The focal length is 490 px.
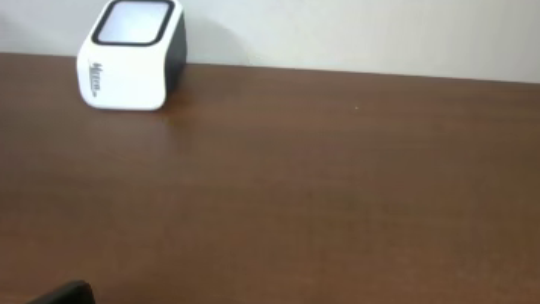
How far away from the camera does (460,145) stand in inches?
18.04

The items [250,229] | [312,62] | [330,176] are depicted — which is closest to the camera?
[250,229]

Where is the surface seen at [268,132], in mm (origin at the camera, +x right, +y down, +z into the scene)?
(0, -20, 494)

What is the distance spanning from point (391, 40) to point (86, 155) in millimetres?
359

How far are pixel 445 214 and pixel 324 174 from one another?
109mm

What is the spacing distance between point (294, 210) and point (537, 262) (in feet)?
0.598

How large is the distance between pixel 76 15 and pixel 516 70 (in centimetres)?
55.7

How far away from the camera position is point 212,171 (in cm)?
44.1

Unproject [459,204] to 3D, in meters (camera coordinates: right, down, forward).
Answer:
(0.154, 0.043, 0.384)

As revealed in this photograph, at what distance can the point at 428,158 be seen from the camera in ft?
1.460

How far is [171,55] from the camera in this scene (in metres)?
0.543

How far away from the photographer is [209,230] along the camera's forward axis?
375mm

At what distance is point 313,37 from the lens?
0.601m

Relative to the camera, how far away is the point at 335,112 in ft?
1.720

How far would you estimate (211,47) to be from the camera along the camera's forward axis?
0.637 metres

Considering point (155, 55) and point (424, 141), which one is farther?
point (155, 55)

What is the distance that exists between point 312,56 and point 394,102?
0.428 ft

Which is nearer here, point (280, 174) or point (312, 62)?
point (280, 174)

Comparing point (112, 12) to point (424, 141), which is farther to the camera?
point (112, 12)

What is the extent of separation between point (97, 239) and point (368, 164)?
227 mm

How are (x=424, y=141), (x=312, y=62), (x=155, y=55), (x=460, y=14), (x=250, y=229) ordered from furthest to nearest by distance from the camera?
1. (x=312, y=62)
2. (x=460, y=14)
3. (x=155, y=55)
4. (x=424, y=141)
5. (x=250, y=229)

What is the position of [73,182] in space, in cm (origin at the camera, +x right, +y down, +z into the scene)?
(-16.2, 2.5, 43.7)

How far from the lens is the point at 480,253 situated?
1.106 ft
